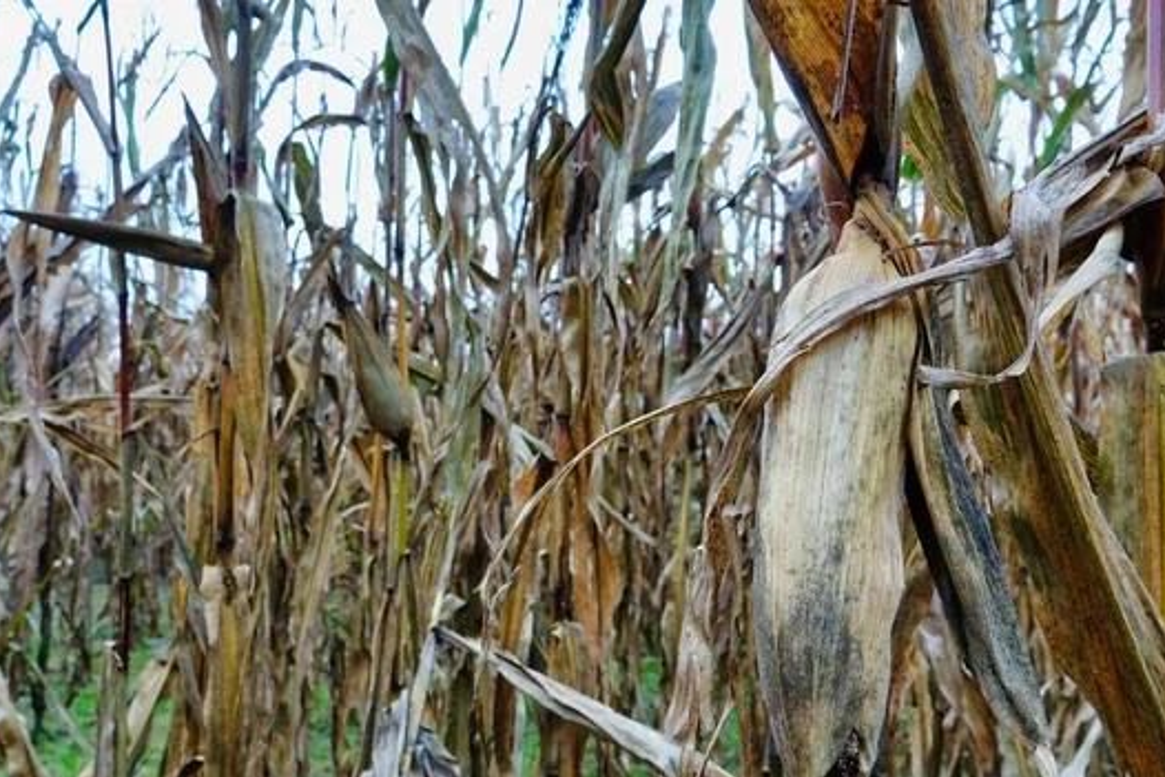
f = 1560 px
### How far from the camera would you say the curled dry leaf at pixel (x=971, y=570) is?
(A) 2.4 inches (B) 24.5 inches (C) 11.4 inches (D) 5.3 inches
B

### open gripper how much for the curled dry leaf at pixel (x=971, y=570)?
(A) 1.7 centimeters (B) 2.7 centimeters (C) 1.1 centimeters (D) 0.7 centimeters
B

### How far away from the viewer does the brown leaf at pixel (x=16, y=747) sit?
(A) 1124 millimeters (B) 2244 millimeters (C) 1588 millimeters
C

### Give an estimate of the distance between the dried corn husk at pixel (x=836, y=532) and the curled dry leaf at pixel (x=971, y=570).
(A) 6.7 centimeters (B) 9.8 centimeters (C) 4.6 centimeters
A

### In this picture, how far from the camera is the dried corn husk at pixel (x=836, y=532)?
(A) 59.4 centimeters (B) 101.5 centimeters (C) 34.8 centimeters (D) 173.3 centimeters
A

